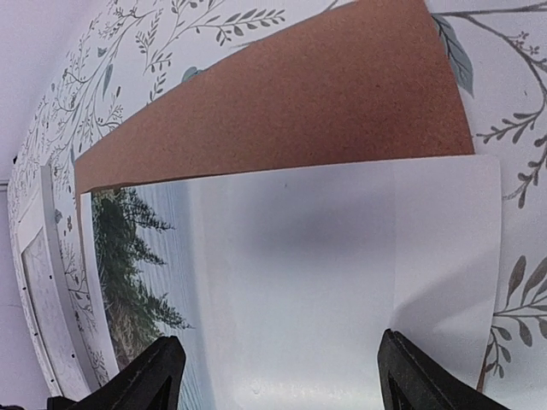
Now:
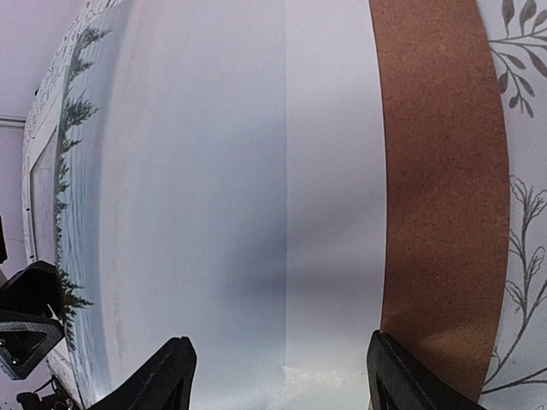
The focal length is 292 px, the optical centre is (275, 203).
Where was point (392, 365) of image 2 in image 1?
on the gripper
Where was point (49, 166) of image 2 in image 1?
[41, 260]
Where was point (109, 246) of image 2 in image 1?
hidden
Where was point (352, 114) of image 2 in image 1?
[350, 366]
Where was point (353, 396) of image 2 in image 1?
out of view
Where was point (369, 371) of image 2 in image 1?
on the gripper
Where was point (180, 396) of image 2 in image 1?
on the gripper
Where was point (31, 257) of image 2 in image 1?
[33, 328]
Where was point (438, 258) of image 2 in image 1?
out of view
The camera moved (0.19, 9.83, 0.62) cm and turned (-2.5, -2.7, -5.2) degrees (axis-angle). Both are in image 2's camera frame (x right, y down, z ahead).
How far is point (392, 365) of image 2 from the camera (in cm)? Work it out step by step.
In image 1: it moves with the camera, so can't triangulate
Depth ~ 7.4 cm
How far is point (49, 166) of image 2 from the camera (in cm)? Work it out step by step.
In image 1: (41, 260)
Lens distortion: too large to triangulate
Depth ~ 35.9 cm
